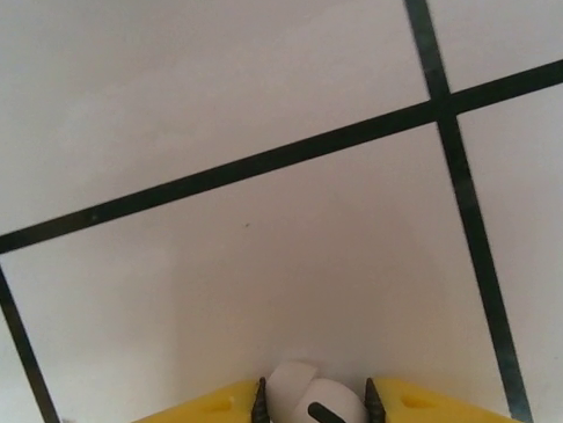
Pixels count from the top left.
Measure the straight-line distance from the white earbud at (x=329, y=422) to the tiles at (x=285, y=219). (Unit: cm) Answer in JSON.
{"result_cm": 4}
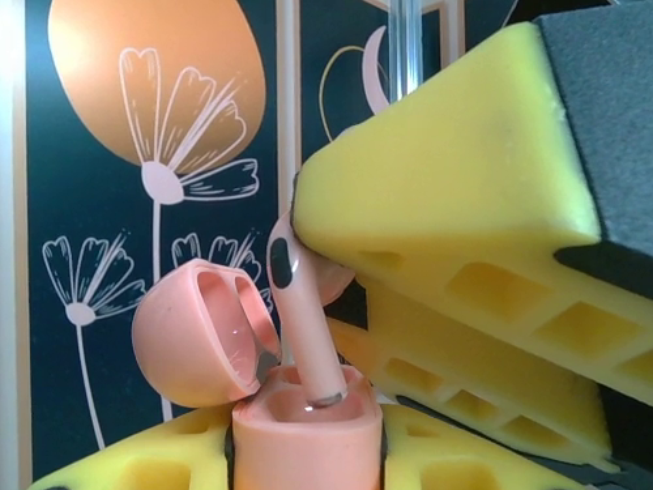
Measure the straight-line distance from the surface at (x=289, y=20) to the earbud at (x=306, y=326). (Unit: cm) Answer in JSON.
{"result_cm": 70}
